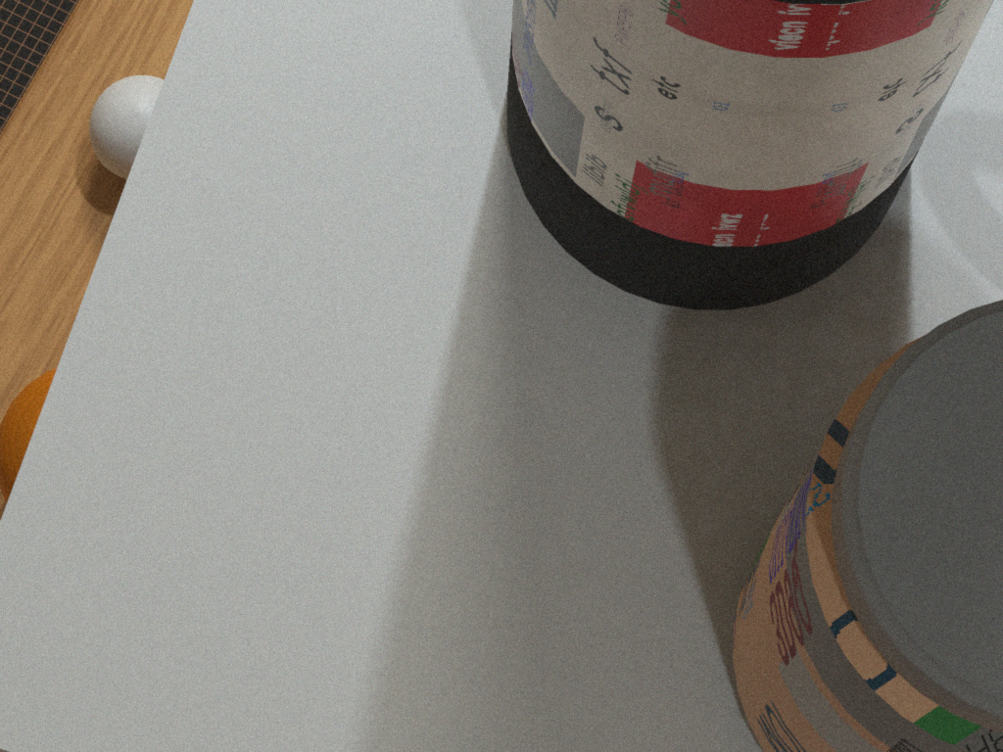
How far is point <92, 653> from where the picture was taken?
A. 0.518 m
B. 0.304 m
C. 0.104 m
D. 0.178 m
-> A
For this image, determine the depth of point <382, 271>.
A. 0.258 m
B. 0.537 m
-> B
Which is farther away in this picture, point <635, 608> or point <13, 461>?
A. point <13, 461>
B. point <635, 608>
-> A
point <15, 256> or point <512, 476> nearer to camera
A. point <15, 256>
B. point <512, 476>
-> B
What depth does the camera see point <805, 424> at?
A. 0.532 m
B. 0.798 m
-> A
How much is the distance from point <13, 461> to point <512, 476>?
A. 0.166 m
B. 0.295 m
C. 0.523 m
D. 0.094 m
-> C
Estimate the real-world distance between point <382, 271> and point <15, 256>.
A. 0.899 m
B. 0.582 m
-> B
